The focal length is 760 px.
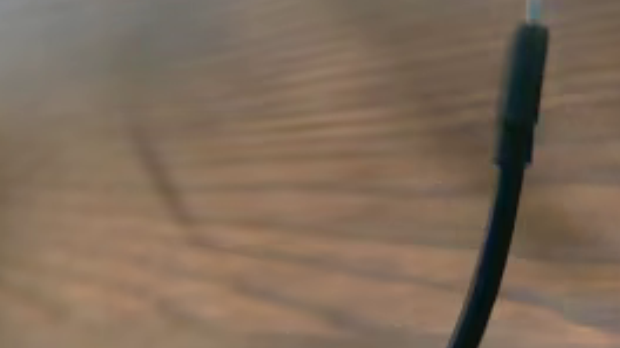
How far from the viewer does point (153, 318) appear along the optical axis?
1.116 feet

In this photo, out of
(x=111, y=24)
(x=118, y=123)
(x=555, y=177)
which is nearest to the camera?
(x=555, y=177)

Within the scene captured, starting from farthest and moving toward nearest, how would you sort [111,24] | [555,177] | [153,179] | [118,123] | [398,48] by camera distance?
[111,24], [118,123], [153,179], [398,48], [555,177]

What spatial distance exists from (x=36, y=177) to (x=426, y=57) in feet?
0.800

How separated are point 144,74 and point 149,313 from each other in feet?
0.424

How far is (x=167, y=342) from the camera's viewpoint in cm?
33.1

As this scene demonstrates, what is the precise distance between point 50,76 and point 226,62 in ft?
0.478

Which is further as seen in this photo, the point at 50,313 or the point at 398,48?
the point at 50,313

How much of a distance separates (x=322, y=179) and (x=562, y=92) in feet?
0.316

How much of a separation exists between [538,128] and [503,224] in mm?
35

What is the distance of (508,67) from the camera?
0.278 m

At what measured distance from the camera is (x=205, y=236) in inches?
13.29

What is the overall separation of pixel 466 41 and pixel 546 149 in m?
0.055

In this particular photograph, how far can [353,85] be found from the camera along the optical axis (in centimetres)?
31.6

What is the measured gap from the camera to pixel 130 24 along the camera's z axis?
42.0cm

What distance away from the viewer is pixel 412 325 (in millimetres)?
267

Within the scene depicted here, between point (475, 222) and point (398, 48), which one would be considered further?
point (398, 48)

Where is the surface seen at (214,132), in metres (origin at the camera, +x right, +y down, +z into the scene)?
(-0.045, -0.019, 0.354)

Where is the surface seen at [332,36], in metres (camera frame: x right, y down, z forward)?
(0.009, -0.058, 0.331)

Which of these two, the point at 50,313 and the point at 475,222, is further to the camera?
the point at 50,313

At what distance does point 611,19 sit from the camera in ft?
0.856

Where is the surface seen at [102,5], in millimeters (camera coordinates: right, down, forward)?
(-122, -98, 441)

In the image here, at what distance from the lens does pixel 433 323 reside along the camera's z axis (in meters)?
0.263
